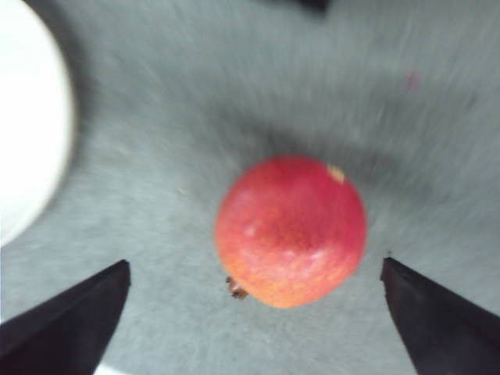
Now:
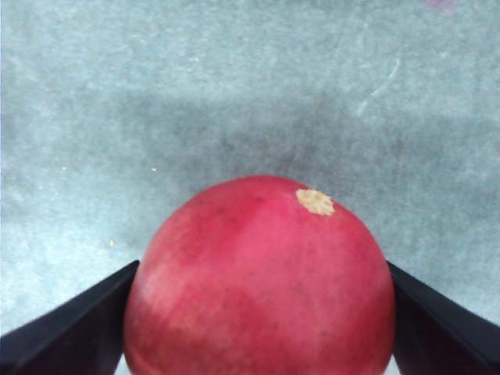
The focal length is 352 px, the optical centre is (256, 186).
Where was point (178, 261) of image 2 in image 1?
[256, 184]
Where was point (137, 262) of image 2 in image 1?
on the gripper
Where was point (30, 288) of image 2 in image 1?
[116, 215]
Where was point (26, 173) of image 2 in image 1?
[133, 136]
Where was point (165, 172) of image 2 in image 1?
[228, 152]
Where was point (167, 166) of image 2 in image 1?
[230, 147]
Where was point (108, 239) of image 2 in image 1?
[180, 188]
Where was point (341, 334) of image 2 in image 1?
[332, 227]
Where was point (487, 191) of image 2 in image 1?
[423, 192]
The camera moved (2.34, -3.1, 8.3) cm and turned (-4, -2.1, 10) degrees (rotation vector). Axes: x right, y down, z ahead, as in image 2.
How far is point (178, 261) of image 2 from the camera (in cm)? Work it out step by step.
Match in image 1: (256, 184)
Lens distortion: small
Without the rotation = (256, 184) rotated by (4, 2.1, -10) degrees = (266, 158)
Disparity in y = 158 − 261 = -103 px
Pixels from centre = 158 − 186 = -28 px
Depth = (focal length × move down − pixels from centre × move ahead) / disparity = (352 × (-3.1) − (-28) × 8.3) / (-103) = (-1091.2 − (-232.4)) / (-103) = -858.8 / (-103) = 8.3 cm
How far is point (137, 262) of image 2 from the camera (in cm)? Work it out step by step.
Match in image 1: it moves with the camera, so can't triangulate
Depth ≈ 12.0 cm
